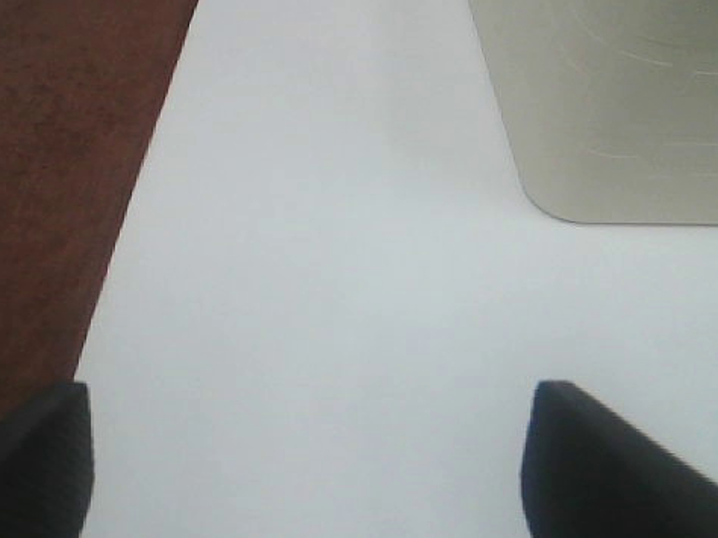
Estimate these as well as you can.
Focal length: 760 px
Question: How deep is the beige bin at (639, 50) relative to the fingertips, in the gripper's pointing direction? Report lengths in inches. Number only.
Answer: 10.7

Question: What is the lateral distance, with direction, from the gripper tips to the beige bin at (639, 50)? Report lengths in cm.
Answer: right by 16.5

